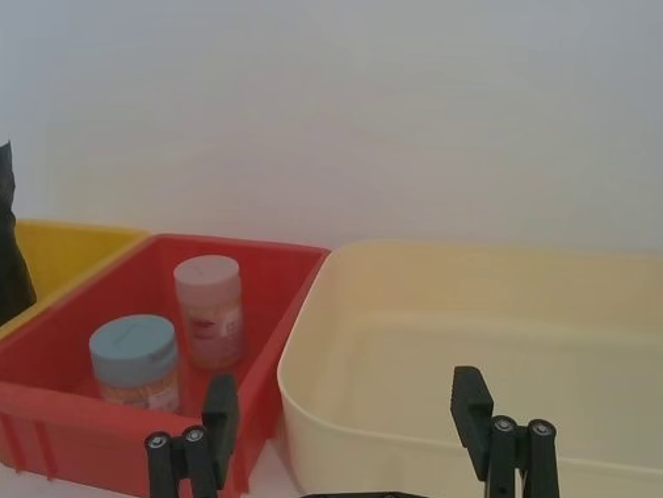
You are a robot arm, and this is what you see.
Next: point [75, 104] or the cream tub at [531, 350], which is closer to the camera? cream tub at [531, 350]
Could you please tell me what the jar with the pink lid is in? The red bin
distance from camera to point [273, 360] in inches? 12.0
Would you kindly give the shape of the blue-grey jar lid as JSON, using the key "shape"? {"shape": "round"}
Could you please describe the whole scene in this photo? Three open plastic bins, one yellow, one red and one cream, stand side by side in front of a plain pale wall. The red bin holds two lidded jars, while no objects can be seen in the visible part of the cream bin. Black gripper fingers show at the bottom of the view, and part of a dark object is at the left edge.
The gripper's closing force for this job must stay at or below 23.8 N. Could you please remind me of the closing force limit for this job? The closing force limit is 23.8 N.
